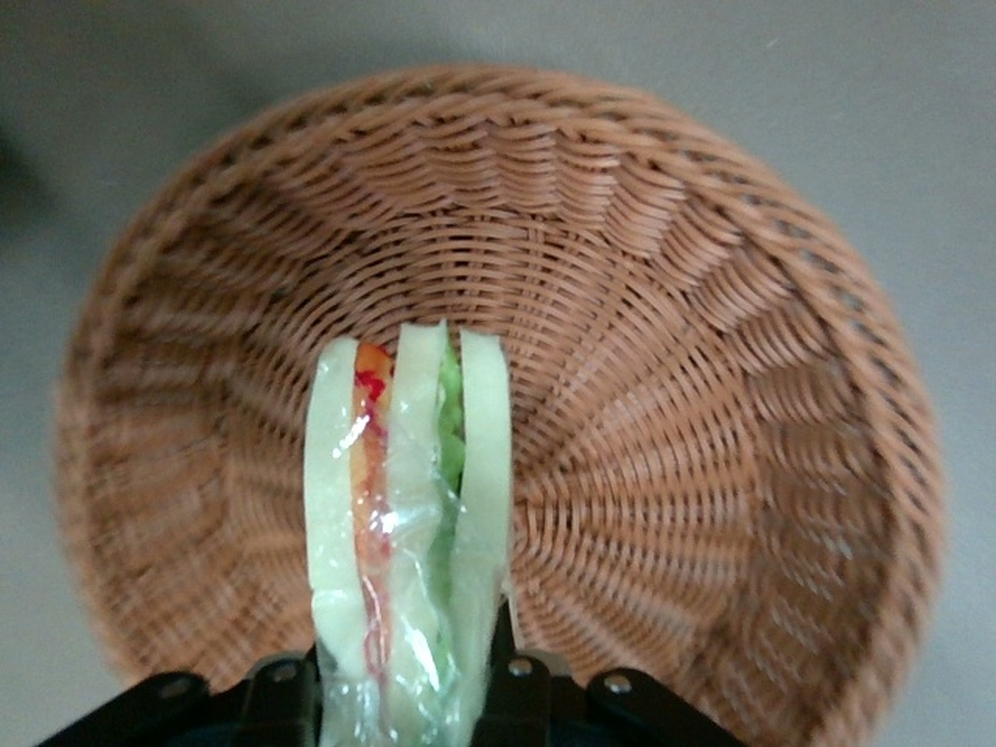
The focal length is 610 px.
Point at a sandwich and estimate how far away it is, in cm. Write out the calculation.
Position in the image: (408, 515)
Edge pixels: (307, 533), (509, 533)
Apparent size = 509 - 307 = 202 px
Real size ≈ 4.2 cm
Depth = focal length · real size / apparent size = 610 · 4.2 / 202 = 12.7 cm
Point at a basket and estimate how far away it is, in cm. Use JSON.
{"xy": [701, 391], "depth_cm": 21.4}
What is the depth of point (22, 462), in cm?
27.7
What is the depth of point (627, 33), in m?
0.205
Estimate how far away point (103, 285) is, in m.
0.192
